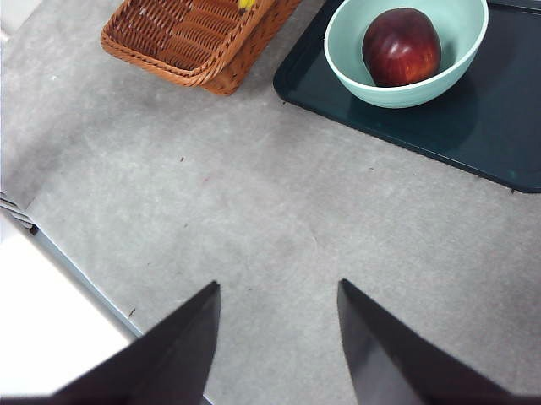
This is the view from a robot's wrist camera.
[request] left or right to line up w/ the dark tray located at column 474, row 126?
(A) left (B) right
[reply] B
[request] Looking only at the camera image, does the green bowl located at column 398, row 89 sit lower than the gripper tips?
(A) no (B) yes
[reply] A
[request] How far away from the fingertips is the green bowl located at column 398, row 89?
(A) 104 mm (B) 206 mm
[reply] B
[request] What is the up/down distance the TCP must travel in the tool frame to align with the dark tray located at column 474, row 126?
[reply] 18 mm up
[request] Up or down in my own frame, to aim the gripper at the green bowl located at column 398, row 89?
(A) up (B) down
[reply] A
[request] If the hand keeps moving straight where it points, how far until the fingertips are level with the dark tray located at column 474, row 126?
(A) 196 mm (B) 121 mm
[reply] A
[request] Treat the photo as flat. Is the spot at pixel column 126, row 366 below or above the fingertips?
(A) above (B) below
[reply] B
